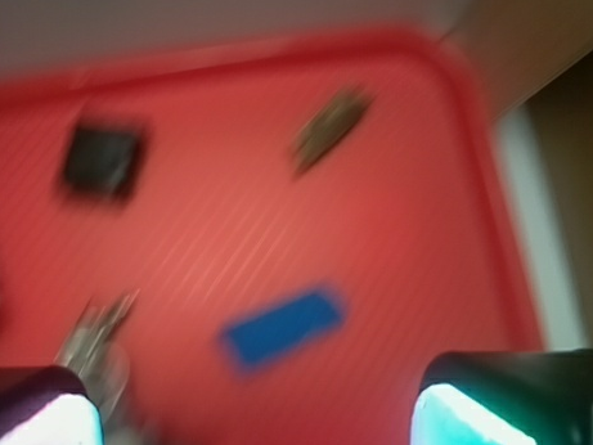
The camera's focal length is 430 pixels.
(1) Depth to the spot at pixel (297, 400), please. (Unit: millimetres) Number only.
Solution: 243
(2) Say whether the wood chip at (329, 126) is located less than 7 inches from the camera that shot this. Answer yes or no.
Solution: No
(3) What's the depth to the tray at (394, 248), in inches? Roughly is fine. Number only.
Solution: 11
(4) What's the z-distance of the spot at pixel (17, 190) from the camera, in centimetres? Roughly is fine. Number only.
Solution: 24
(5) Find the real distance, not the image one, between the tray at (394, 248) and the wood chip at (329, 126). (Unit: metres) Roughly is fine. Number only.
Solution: 0.09
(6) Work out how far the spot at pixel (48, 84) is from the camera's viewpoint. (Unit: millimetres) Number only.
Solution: 253
